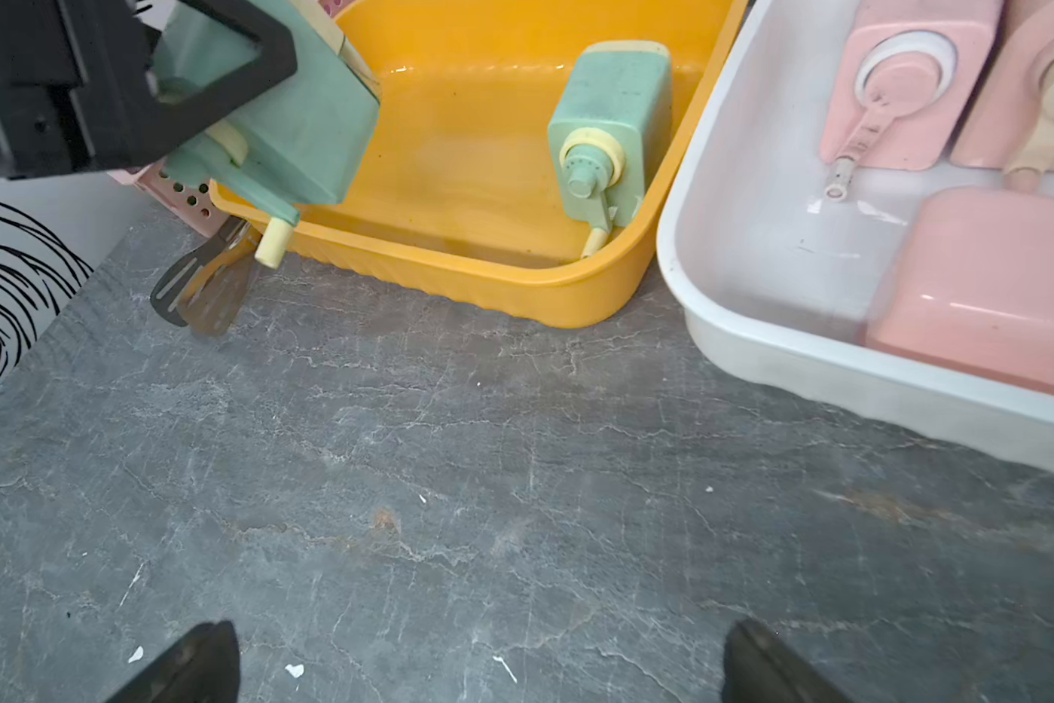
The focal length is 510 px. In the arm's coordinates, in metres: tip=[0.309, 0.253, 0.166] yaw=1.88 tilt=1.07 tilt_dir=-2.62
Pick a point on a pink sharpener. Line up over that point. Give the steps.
Pink sharpener: pixel (927, 16)
Spot straight below the gripper: (611, 682)
Offset right in the image ≈ 0.181 m
Offset up in the image ≈ 0.228 m
Image right, in the arm's axes = (cos(yaw), sin(yaw)) = (cos(1.88), sin(1.88)) = (-0.304, 0.953)
Image up, in the arm's axes = (-sin(yaw), cos(yaw)) = (-0.953, -0.304)
Move = offset right × image right + offset up × image up = 0.181 × (-0.304, 0.953) + 0.228 × (-0.953, -0.304) = (-0.272, 0.103) m
New position = tip + move = (0.309, 0.253) + (-0.272, 0.103) = (0.037, 0.356) m
Length of the move = √((-0.272)² + 0.103²) = 0.291 m
Lined up before moving (within 0.02 m)? 0.291 ≥ 0.02, so no
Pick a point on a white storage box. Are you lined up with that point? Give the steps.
White storage box: pixel (776, 258)
Spot straight below the gripper: (611, 682)
Offset right in the image ≈ 0.116 m
Offset up in the image ≈ 0.185 m
Image right, in the arm's axes = (cos(yaw), sin(yaw)) = (cos(1.88), sin(1.88)) = (-0.304, 0.953)
Image up, in the arm's axes = (-sin(yaw), cos(yaw)) = (-0.953, -0.304)
Move = offset right × image right + offset up × image up = 0.116 × (-0.304, 0.953) + 0.185 × (-0.953, -0.304) = (-0.212, 0.054) m
New position = tip + move = (0.309, 0.253) + (-0.212, 0.054) = (0.097, 0.307) m
Length of the move = √((-0.212)² + 0.054²) = 0.219 m
Lined up (within 0.02 m)? 0.219 ≥ 0.02, so no
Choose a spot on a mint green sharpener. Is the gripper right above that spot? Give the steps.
Mint green sharpener: pixel (610, 129)
Spot straight below the gripper: (611, 682)
Offset right in the image ≈ 0.044 m
Offset up in the image ≈ 0.225 m
Image right, in the arm's axes = (cos(yaw), sin(yaw)) = (cos(1.88), sin(1.88)) = (-0.304, 0.953)
Image up, in the arm's axes = (-sin(yaw), cos(yaw)) = (-0.953, -0.304)
Move = offset right × image right + offset up × image up = 0.044 × (-0.304, 0.953) + 0.225 × (-0.953, -0.304) = (-0.228, -0.026) m
New position = tip + move = (0.309, 0.253) + (-0.228, -0.026) = (0.081, 0.227) m
Length of the move = √((-0.228)² + (-0.026)²) = 0.229 m
Lined up (within 0.02 m)? 0.229 ≥ 0.02, so no
